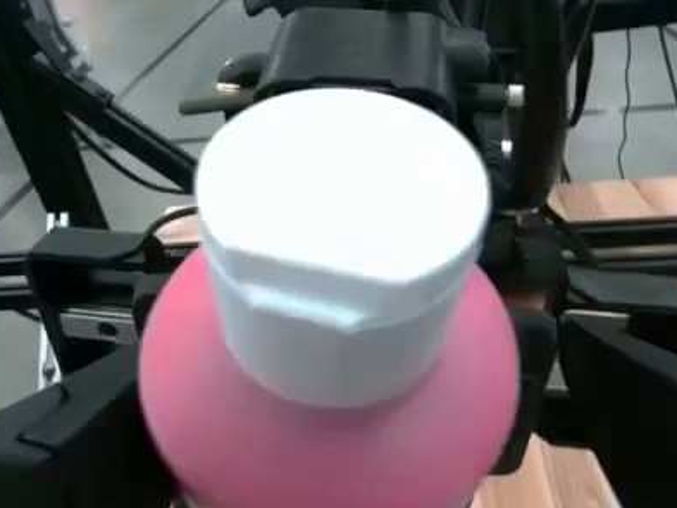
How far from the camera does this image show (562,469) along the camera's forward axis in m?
0.358

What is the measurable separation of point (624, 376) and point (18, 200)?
9.190 feet

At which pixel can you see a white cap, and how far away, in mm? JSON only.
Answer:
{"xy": [343, 214], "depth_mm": 49}

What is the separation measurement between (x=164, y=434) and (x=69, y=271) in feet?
0.345

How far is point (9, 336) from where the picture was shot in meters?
1.733

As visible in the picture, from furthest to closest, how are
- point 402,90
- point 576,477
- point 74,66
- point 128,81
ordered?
point 128,81 → point 74,66 → point 576,477 → point 402,90

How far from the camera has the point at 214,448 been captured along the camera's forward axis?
6.4cm

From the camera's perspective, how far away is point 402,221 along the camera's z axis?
0.162 ft

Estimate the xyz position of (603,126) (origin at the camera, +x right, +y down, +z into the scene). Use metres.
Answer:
(1.268, -0.610, 2.648)

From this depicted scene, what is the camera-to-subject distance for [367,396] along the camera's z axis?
60 millimetres

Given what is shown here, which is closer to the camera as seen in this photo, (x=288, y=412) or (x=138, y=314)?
(x=288, y=412)

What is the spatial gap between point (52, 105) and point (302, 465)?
0.442 m

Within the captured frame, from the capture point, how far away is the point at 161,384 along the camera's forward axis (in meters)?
0.069

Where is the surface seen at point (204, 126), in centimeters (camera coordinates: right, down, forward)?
(-71.7, -68.1, 295.4)

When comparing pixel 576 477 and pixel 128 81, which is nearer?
pixel 576 477

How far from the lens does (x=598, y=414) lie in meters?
0.094

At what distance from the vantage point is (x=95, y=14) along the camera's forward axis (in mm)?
4708

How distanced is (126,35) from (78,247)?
4671 millimetres
